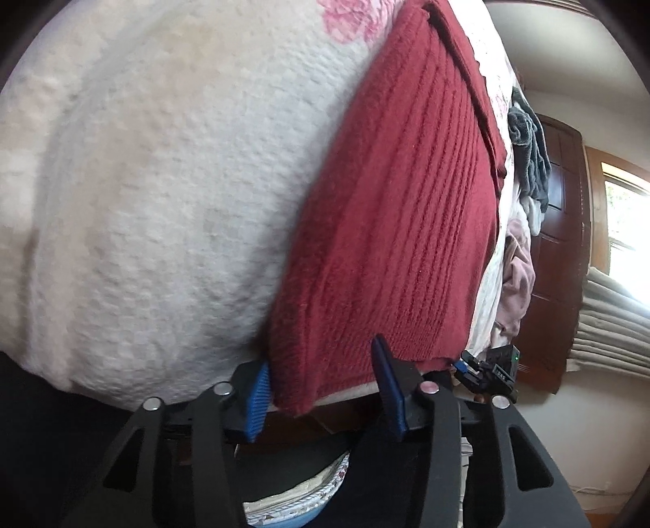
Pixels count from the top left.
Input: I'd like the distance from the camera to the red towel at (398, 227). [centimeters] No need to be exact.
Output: Estimated at 16 centimeters.
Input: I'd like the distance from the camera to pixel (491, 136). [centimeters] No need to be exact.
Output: Estimated at 31 centimeters.
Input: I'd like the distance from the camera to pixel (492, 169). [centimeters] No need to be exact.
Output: Estimated at 37 centimeters.
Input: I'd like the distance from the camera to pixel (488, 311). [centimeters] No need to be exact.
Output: Estimated at 70 centimeters.
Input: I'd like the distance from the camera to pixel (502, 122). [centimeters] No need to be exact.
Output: Estimated at 49 centimeters.
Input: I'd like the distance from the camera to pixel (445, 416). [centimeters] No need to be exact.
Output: Estimated at 6 centimeters.
